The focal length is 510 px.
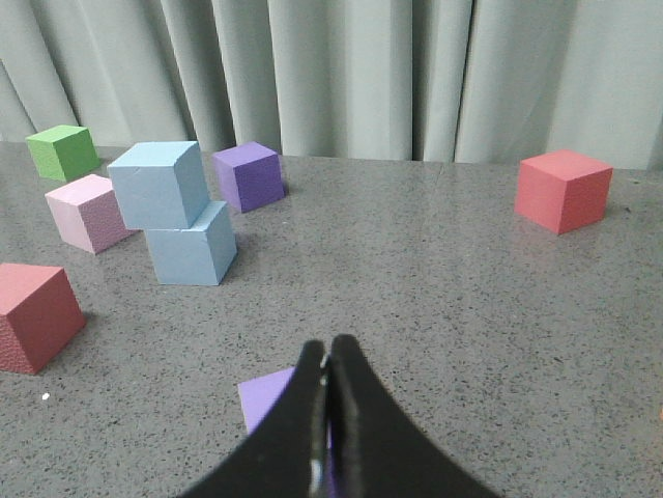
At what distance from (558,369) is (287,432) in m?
0.337

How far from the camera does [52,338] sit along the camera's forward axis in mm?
412

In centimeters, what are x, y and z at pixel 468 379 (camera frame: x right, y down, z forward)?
(9.9, 10.0, 36.1)

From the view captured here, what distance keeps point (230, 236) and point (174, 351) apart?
14.0 centimetres

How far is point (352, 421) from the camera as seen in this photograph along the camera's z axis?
8.0cm

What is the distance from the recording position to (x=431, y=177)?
0.652 meters

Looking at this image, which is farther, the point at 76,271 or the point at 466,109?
the point at 466,109

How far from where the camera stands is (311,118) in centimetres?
74.2

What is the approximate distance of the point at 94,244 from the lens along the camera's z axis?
54.8 cm

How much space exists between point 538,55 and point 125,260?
21.11 inches

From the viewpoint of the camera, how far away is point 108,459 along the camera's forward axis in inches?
12.91

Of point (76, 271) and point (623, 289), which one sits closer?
point (623, 289)

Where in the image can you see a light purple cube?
(270,396)

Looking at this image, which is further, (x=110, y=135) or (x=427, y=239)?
(x=110, y=135)

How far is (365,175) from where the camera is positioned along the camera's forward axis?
0.675 m

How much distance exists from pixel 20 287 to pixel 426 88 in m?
0.517

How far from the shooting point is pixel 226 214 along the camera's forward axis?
0.501 m

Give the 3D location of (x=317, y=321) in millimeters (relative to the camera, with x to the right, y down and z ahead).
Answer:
(-9, 70, 427)
